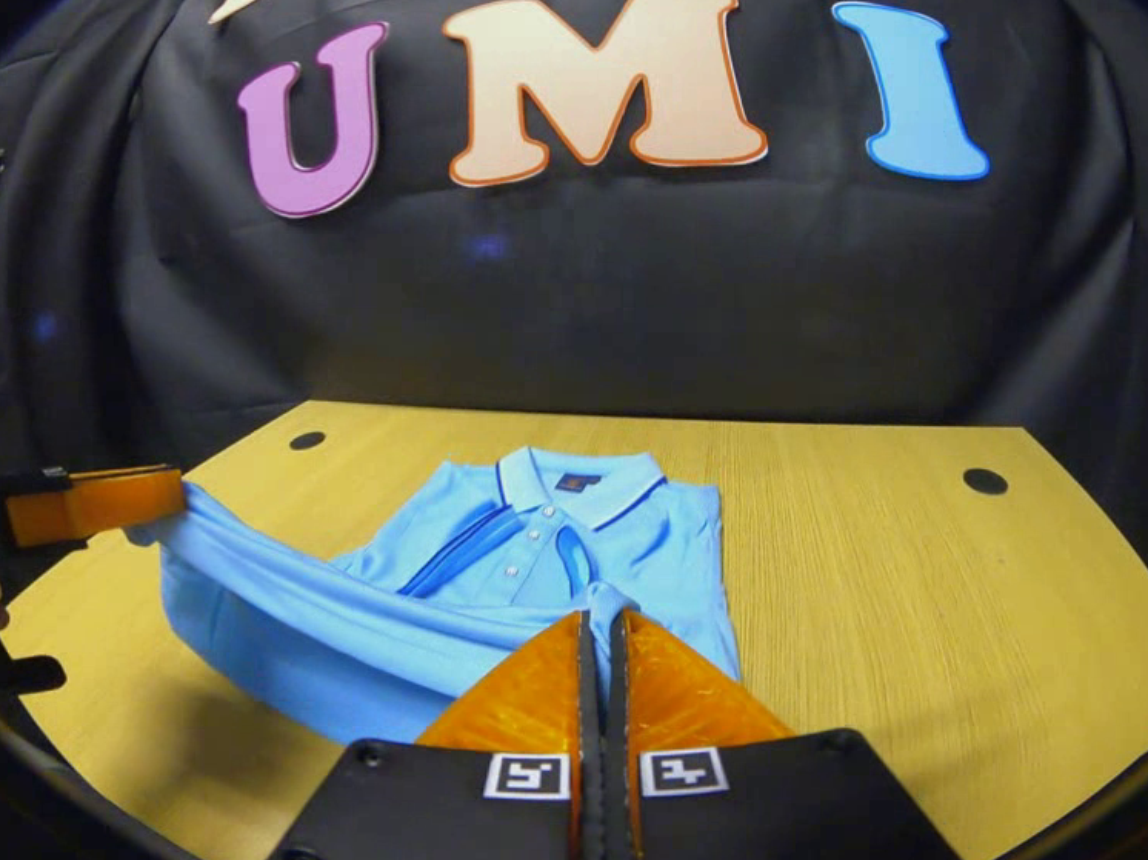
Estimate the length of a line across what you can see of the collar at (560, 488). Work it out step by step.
Real size ≈ 14.1 cm
Endpoints: (499, 486), (650, 492)
Size in pixels = √((650 − 499)² + (492 − 486)²) = 151 px
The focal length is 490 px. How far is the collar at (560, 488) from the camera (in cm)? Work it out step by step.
Distance = focal length × real size / size in pixels = 490 × 14.1 / 151 = 45.8 cm
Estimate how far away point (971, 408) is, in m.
0.51
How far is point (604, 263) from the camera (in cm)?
51.1
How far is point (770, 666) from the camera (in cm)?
24.7
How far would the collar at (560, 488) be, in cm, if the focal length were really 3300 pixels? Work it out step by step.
Distance = focal length × real size / size in pixels = 3300 × 14.1 / 151 = 308.1 cm
